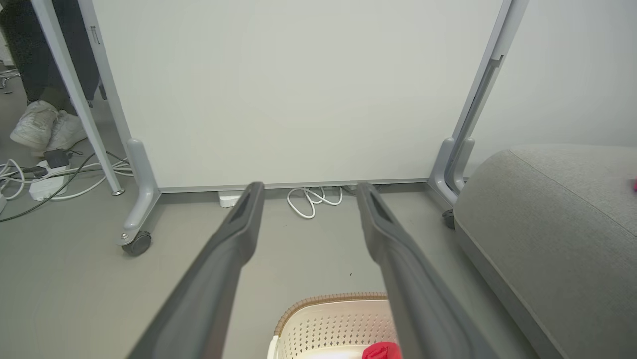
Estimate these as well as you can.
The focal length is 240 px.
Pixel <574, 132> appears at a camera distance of 86.8 centimeters.
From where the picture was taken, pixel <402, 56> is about 63.7 centimeters away.
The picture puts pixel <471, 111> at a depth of 77.1 centimeters.
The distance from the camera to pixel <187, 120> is 63.5 centimeters.
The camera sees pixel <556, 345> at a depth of 38.0 centimeters.
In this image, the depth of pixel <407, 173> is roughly 86.6 centimeters.
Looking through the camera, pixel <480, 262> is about 57.0 centimeters away.
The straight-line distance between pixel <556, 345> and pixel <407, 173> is 57.0 centimeters.
